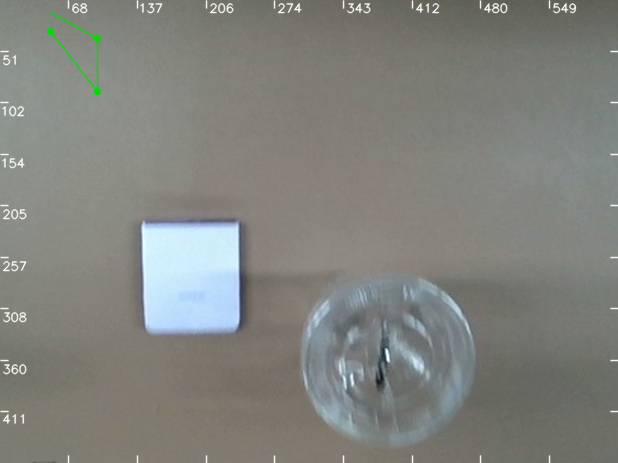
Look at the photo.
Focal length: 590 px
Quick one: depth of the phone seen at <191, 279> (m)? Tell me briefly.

0.452 m, roughly.

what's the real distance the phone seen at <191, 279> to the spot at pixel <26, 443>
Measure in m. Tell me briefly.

It comes to 0.202 m.

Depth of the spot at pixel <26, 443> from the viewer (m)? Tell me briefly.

Roughly 0.466 m.

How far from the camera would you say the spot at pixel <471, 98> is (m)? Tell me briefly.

Estimated at 0.468 m.

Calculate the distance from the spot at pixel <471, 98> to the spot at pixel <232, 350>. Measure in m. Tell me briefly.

That's roughly 0.274 m.

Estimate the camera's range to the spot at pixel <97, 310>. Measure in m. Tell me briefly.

Approximately 0.461 m.

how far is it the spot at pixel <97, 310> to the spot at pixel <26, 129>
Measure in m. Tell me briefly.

Around 0.152 m, point to point.

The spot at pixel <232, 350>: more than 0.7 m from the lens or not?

No

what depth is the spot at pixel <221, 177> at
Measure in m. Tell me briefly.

Depth: 0.459 m.

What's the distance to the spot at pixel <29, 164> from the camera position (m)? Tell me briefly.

0.447 m from the camera.

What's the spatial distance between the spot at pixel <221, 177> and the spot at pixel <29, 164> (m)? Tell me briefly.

That's roughly 0.150 m.

